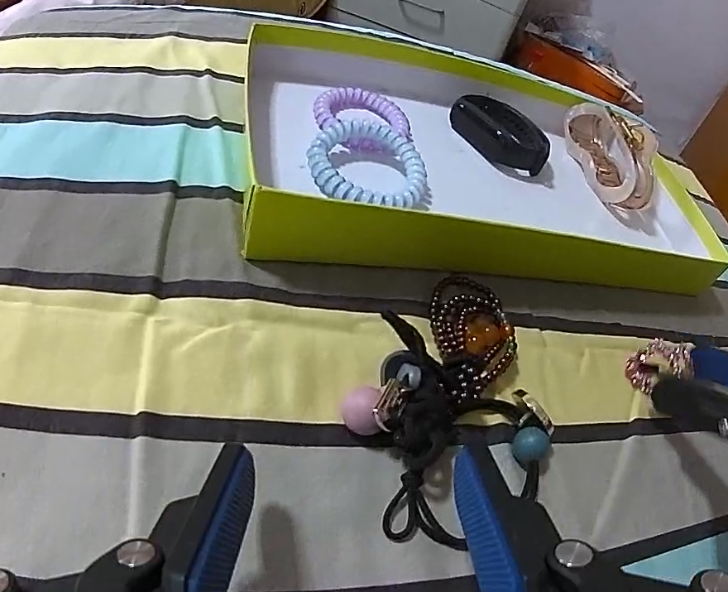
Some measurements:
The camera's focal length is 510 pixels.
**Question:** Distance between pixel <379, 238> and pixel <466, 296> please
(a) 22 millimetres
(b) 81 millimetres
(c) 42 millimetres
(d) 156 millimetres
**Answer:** (c) 42 millimetres

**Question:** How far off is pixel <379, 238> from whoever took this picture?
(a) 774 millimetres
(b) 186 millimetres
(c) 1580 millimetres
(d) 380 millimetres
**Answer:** (b) 186 millimetres

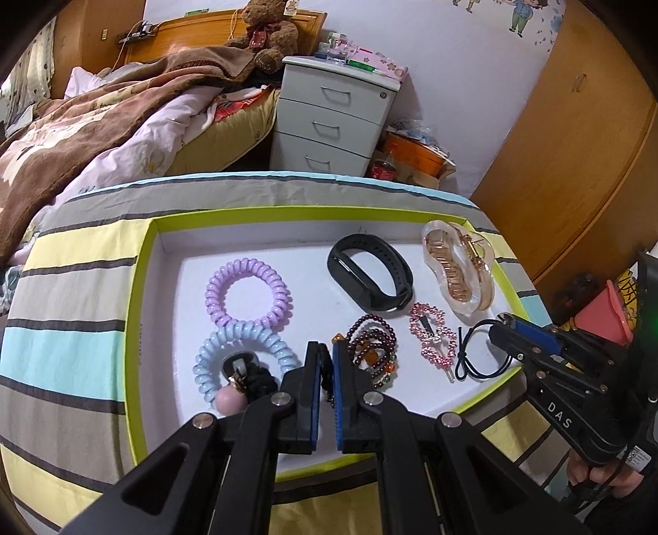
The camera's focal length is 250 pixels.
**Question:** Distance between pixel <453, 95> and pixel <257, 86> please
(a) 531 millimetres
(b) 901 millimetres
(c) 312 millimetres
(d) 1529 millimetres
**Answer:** (b) 901 millimetres

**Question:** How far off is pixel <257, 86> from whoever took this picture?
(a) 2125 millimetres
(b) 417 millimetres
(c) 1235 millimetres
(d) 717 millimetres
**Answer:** (d) 717 millimetres

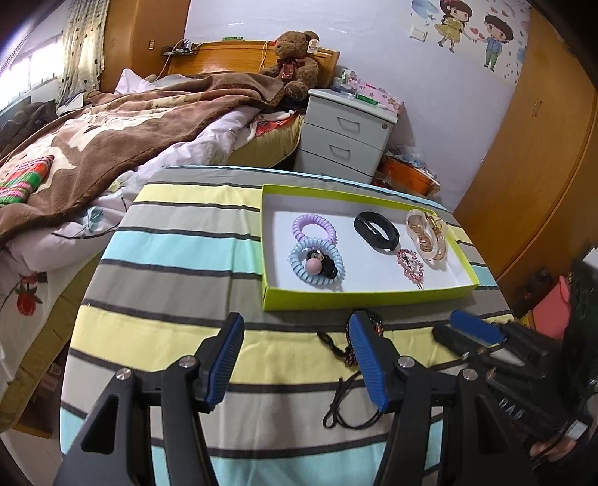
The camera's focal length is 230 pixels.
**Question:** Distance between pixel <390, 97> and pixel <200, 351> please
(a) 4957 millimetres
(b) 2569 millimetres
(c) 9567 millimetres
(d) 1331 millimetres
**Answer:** (d) 1331 millimetres

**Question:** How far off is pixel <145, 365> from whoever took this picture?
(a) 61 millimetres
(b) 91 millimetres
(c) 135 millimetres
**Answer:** (c) 135 millimetres

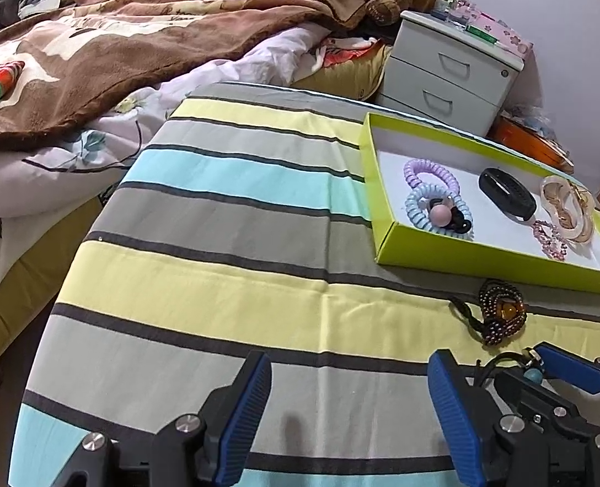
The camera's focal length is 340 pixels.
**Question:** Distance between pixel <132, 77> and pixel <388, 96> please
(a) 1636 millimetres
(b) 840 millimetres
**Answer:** (b) 840 millimetres

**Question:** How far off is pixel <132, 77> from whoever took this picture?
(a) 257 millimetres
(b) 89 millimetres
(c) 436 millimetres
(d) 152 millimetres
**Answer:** (c) 436 millimetres

